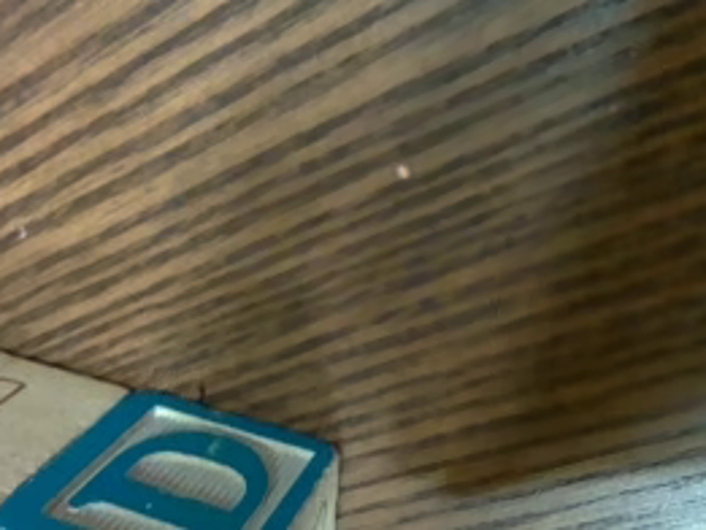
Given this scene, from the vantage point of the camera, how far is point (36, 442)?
10.7cm

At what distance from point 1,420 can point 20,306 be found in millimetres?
18

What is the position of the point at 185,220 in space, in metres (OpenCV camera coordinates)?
(-0.020, -0.005, 0.107)

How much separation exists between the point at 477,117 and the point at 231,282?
0.122ft

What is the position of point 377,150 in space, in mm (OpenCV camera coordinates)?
(3, -12, 95)

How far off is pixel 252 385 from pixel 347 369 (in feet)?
0.045

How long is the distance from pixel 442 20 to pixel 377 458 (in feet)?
0.176

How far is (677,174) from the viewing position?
8.4 cm

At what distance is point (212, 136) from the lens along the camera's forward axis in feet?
0.332

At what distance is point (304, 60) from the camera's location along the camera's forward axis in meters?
0.094

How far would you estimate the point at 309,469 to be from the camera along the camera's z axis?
0.105 metres

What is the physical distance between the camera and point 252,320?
0.108m

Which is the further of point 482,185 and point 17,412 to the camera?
point 17,412

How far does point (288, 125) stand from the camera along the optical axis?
3.84 inches

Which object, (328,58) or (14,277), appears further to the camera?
(14,277)

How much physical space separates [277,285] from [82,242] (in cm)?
2.7

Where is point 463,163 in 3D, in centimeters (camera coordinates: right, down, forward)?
(1.2, -1.1, 9.2)

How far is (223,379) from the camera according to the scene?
0.372 ft

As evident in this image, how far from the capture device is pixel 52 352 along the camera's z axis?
123 millimetres

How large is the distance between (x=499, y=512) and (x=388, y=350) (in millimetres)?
24

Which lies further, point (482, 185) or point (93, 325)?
point (93, 325)
